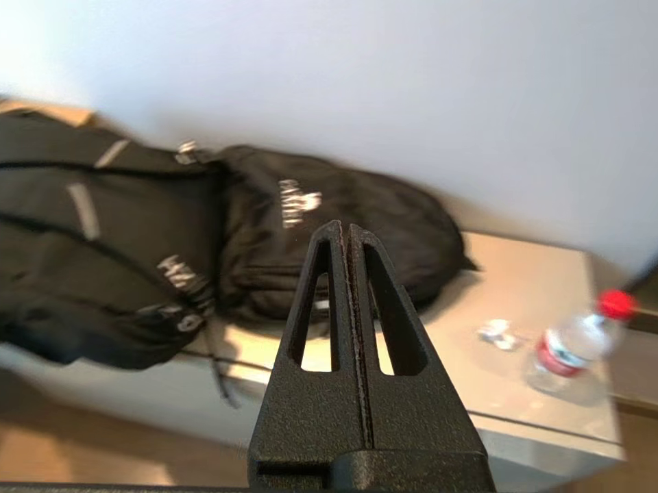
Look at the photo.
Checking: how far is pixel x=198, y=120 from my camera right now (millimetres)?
approx. 741 mm
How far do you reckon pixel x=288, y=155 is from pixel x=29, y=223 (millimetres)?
approx. 385 mm
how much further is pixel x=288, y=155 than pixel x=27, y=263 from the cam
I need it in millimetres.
approx. 239 mm
